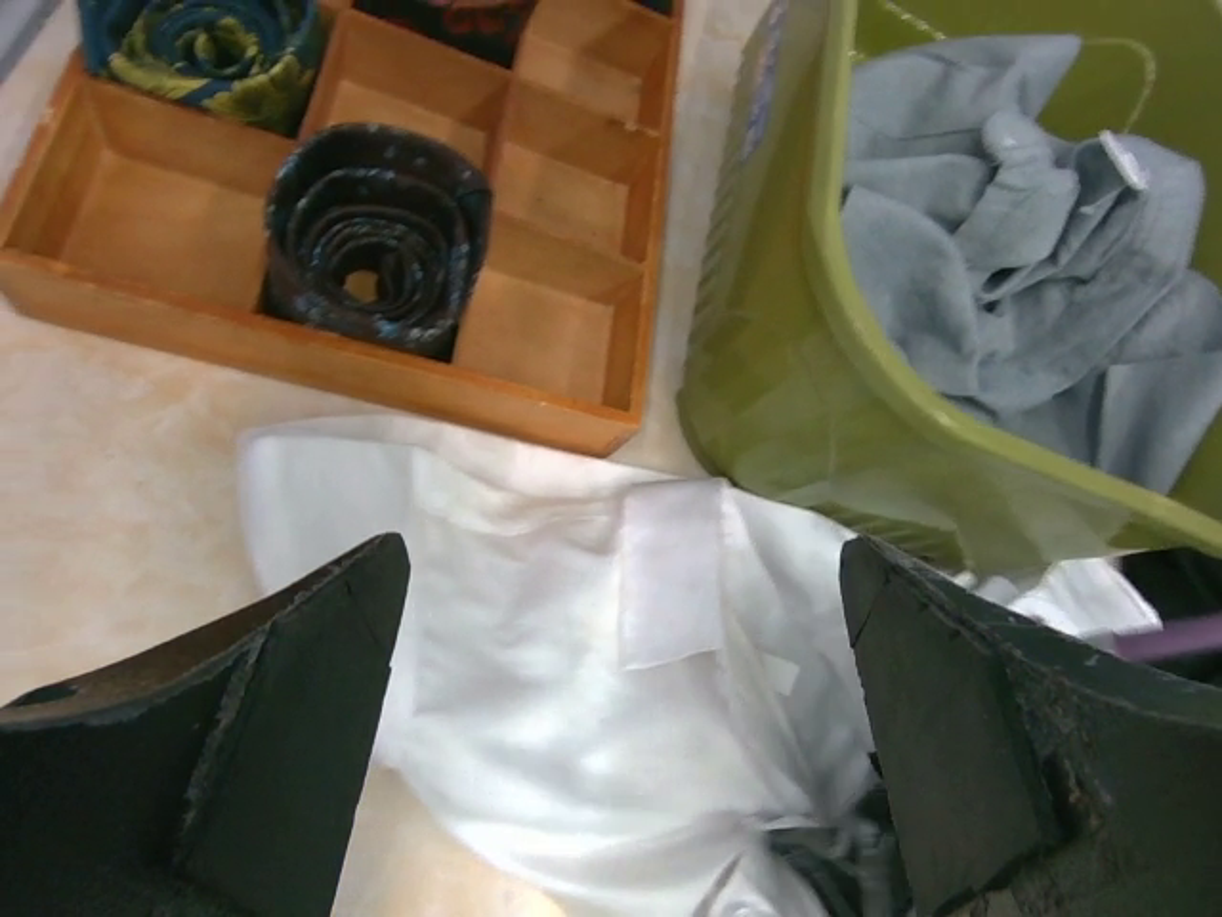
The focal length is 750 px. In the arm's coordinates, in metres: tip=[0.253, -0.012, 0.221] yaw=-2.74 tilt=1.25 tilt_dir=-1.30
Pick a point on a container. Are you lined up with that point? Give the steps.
Container: pixel (804, 405)
Where the gripper would land if lowered vertically: (461, 652)
Offset right in the picture ≈ 0.113 m
Offset up in the picture ≈ 0.091 m
Picture right, in the arm's axes = (cos(yaw), sin(yaw)) = (cos(-2.74), sin(-2.74)) = (-0.920, -0.391)
Picture up, in the arm's axes = (-sin(yaw), cos(yaw)) = (0.391, -0.920)
Move = offset right * picture right + offset up * picture up = 0.113 * (-0.920, -0.391) + 0.091 * (0.391, -0.920) = (-0.068, -0.128) m
Target = tip + move = (0.253, -0.012) + (-0.068, -0.128) = (0.185, -0.140) m
Length of the move = sqrt((-0.068)^2 + (-0.128)^2) = 0.145 m
Lined up (within 0.02 m)? 0.145 >= 0.02, so no
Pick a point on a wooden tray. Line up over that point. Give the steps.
Wooden tray: pixel (134, 201)
Where the gripper would land if lowered vertically: (461, 652)
Offset right in the picture ≈ -0.161 m
Offset up in the picture ≈ 0.190 m
Picture right, in the arm's axes = (cos(yaw), sin(yaw)) = (cos(-2.74), sin(-2.74)) = (-0.920, -0.391)
Picture up, in the arm's axes = (-sin(yaw), cos(yaw)) = (0.391, -0.920)
Move = offset right * picture right + offset up * picture up = -0.161 * (-0.920, -0.391) + 0.190 * (0.391, -0.920) = (0.222, -0.112) m
Target = tip + move = (0.253, -0.012) + (0.222, -0.112) = (0.475, -0.124) m
Length of the move = sqrt(0.222^2 + (-0.112)^2) = 0.249 m
Lined up to begin with (within 0.02 m)? 0.249 >= 0.02, so no
